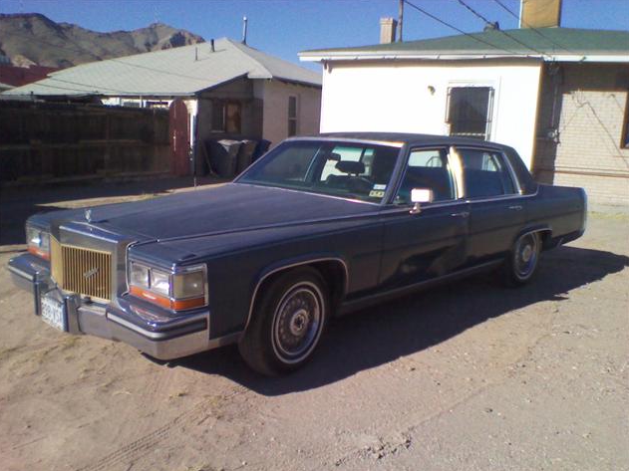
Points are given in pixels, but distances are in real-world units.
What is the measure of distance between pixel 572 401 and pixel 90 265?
3155 mm

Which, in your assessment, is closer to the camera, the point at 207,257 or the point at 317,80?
the point at 207,257

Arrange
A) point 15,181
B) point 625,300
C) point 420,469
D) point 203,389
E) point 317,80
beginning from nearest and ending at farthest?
point 420,469 < point 203,389 < point 625,300 < point 15,181 < point 317,80

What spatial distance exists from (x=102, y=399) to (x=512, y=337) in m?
3.16

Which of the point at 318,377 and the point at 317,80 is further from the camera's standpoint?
the point at 317,80

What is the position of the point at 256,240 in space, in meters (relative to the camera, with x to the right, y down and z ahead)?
(-0.35, 0.03, 3.85)

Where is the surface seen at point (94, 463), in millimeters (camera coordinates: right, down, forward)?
(-1248, 1293, 3590)

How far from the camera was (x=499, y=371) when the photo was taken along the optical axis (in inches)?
174

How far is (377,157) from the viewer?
5.14m

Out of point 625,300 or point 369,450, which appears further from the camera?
point 625,300

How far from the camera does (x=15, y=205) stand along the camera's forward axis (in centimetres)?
1104

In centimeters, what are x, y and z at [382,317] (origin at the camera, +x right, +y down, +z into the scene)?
(59, 71, 549)

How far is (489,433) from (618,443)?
71 cm

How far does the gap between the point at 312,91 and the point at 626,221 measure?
13843mm

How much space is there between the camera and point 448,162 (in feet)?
18.2

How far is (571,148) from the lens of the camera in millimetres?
12831

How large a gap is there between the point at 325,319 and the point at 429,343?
988 mm

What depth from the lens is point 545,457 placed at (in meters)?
3.37

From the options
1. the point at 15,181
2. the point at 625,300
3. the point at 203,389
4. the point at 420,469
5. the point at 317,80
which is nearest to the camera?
the point at 420,469

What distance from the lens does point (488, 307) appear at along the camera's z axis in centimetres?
590

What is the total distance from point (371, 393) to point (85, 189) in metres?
10.9

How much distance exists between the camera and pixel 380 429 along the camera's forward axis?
143 inches

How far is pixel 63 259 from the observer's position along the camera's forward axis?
13.6 ft
